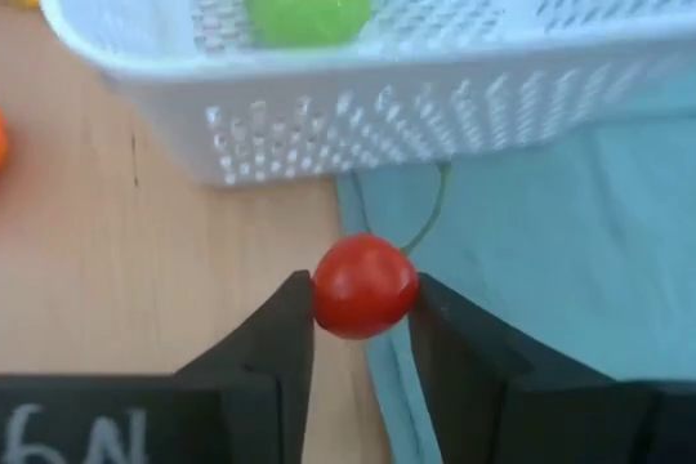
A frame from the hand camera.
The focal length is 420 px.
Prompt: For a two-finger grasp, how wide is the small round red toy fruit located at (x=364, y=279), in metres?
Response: about 0.025 m

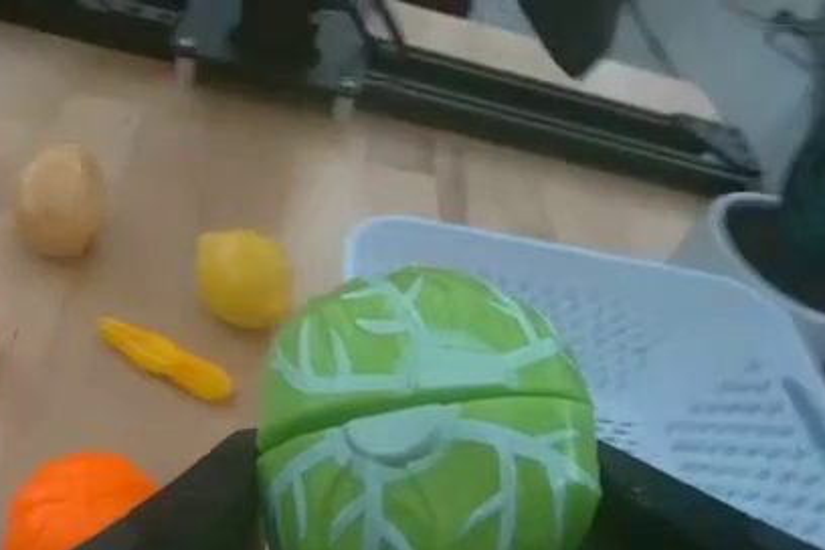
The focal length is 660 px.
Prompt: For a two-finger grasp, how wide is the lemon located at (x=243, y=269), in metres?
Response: about 0.042 m

